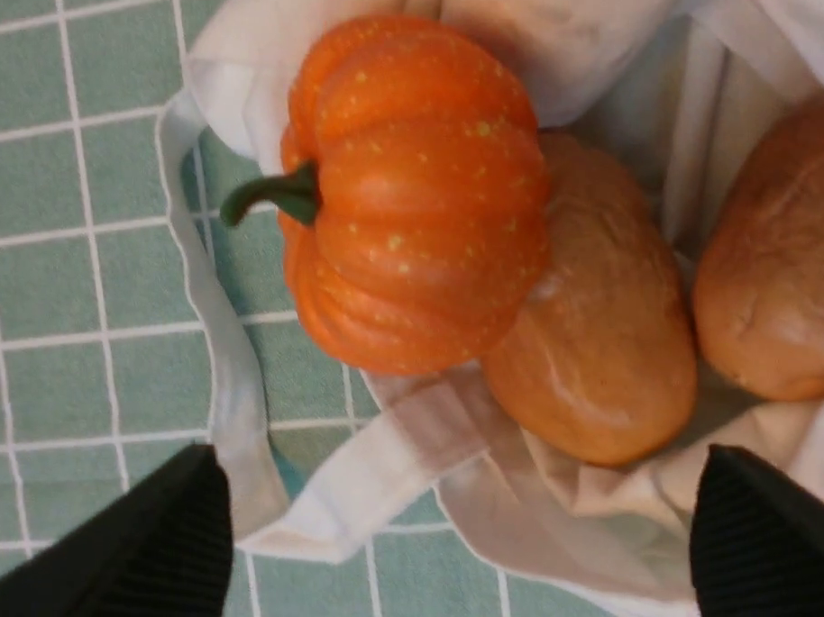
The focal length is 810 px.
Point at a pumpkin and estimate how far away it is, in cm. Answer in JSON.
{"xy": [411, 190], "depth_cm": 17.4}
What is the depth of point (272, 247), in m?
0.295
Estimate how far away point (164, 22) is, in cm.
29.8
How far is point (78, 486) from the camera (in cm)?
31.8
